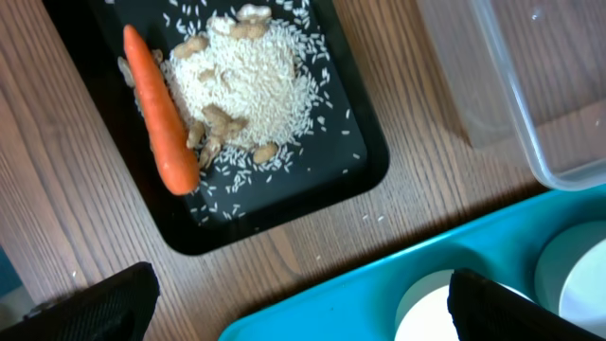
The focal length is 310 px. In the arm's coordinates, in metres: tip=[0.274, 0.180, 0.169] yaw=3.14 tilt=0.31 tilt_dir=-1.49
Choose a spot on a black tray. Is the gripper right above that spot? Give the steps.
Black tray: pixel (306, 189)
Going straight down, the gripper lands at: (308, 180)
Error right in the picture ≈ -0.001 m
Error up in the picture ≈ -0.009 m
Picture right, in the arm's axes = (cos(yaw), sin(yaw)) = (cos(3.14), sin(3.14)) = (-1.000, 0.002)
Picture up, in the arm's axes = (-sin(yaw), cos(yaw)) = (-0.002, -1.000)
Move = error right * picture right + error up * picture up = -0.001 * (-1.000, 0.002) + (-0.009) * (-0.002, -1.000) = (0.001, 0.009) m
New position = tip + move = (0.274, 0.180) + (0.001, 0.009) = (0.275, 0.189) m
Distance to move = sqrt(0.001^2 + 0.009^2) = 0.009 m
Lined up (within 0.02 m)? 0.009 < 0.02, so yes
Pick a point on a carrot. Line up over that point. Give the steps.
Carrot: pixel (175, 157)
Going straight down, the gripper lands at: (308, 180)
Error right in the picture ≈ -0.103 m
Error up in the picture ≈ 0.021 m
Picture right, in the arm's axes = (cos(yaw), sin(yaw)) = (cos(3.14), sin(3.14)) = (-1.000, 0.002)
Picture up, in the arm's axes = (-sin(yaw), cos(yaw)) = (-0.002, -1.000)
Move = error right * picture right + error up * picture up = -0.103 * (-1.000, 0.002) + 0.021 * (-0.002, -1.000) = (0.103, -0.021) m
New position = tip + move = (0.274, 0.180) + (0.103, -0.021) = (0.377, 0.159) m
Distance to move = sqrt(0.103^2 + (-0.021)^2) = 0.105 m
Lined up already (within 0.02 m)? 0.105 >= 0.02, so no
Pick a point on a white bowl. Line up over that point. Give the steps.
White bowl: pixel (571, 266)
Going straight down, the gripper lands at: (308, 180)
Error right in the picture ≈ 0.194 m
Error up in the picture ≈ -0.053 m
Picture right, in the arm's axes = (cos(yaw), sin(yaw)) = (cos(3.14), sin(3.14)) = (-1.000, 0.002)
Picture up, in the arm's axes = (-sin(yaw), cos(yaw)) = (-0.002, -1.000)
Move = error right * picture right + error up * picture up = 0.194 * (-1.000, 0.002) + (-0.053) * (-0.002, -1.000) = (-0.194, 0.053) m
New position = tip + move = (0.274, 0.180) + (-0.194, 0.053) = (0.080, 0.233) m
Distance to move = sqrt((-0.194)^2 + 0.053^2) = 0.201 m
Lined up already (within 0.02 m)? 0.201 >= 0.02, so no
